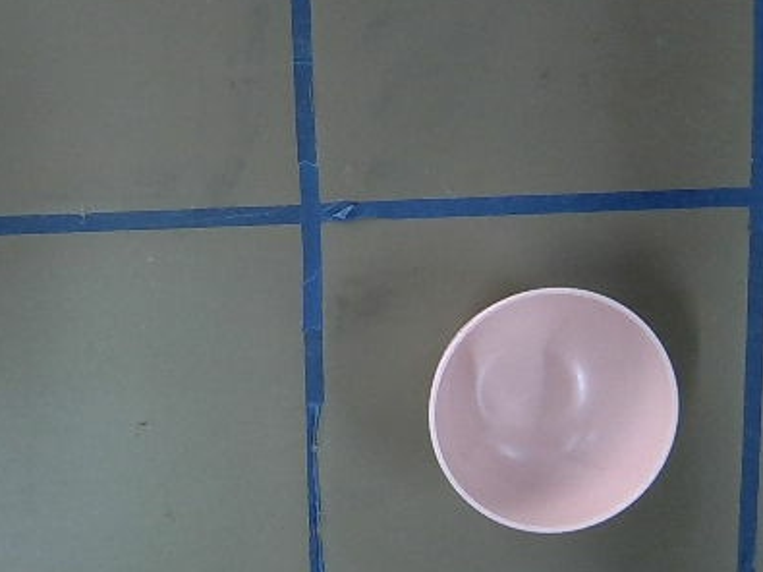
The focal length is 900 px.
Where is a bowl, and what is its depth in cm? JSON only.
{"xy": [555, 389], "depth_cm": 47.2}
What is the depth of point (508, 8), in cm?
44.9
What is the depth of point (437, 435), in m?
0.426
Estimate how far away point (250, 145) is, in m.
0.456
